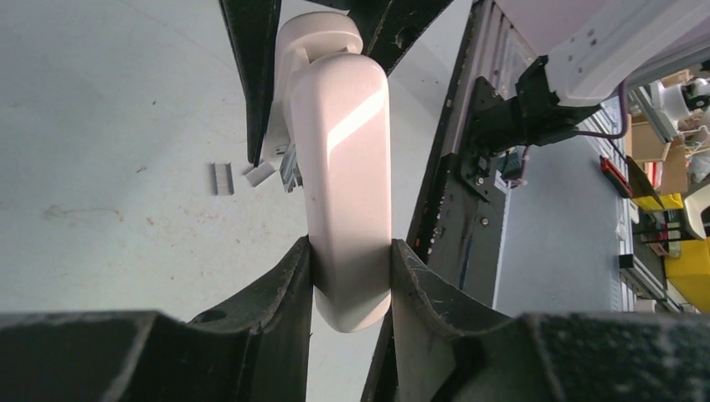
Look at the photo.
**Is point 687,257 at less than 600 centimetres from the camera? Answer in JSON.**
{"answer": true}

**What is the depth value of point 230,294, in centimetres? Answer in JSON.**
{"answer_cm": 26.9}

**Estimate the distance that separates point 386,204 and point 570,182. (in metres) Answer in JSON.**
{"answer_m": 0.672}

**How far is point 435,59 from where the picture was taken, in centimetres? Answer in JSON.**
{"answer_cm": 50.5}

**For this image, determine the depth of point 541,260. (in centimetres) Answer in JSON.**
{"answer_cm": 54.1}

